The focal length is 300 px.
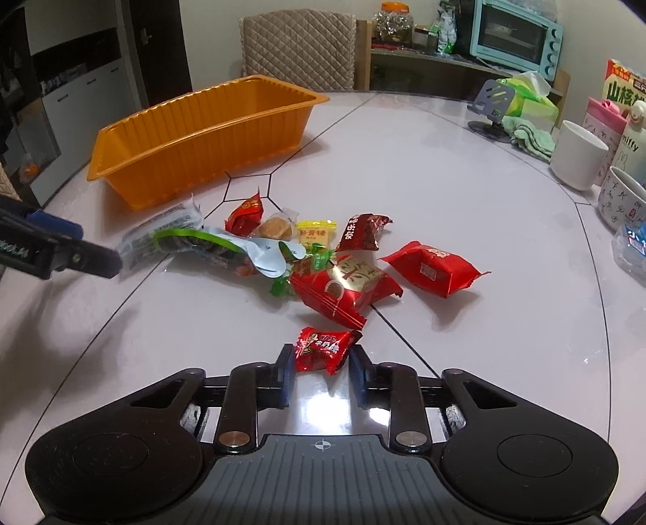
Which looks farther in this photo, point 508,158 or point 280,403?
point 508,158

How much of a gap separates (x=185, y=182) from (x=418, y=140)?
30.8cm

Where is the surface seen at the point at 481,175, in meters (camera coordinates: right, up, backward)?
(0.197, 0.128, -0.320)

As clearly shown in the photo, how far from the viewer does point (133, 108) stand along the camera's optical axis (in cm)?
223.8

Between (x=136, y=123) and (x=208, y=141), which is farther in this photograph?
(x=136, y=123)

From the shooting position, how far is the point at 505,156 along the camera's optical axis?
1.194 ft

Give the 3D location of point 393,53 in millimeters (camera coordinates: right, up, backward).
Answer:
(237, 749, -775)

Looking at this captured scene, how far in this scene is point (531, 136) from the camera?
0.362 m

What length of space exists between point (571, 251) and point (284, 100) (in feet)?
1.307

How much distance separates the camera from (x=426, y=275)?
0.633ft

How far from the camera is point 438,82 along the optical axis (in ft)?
3.784

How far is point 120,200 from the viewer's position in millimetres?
302

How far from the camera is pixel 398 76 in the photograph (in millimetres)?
1142

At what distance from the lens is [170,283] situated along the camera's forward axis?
21.7 cm

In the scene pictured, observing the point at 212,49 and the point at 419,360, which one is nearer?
the point at 419,360

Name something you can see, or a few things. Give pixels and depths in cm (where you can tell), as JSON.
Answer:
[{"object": "patterned cup", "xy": [620, 198]}, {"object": "small red candy", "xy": [325, 349], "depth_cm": 14.8}, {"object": "quilted chair", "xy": [299, 49], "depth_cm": 88.3}, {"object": "white mug", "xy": [577, 156]}, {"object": "phone stand", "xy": [491, 109], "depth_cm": 37.8}]

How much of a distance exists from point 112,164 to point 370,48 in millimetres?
871

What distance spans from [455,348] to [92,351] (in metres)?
0.261
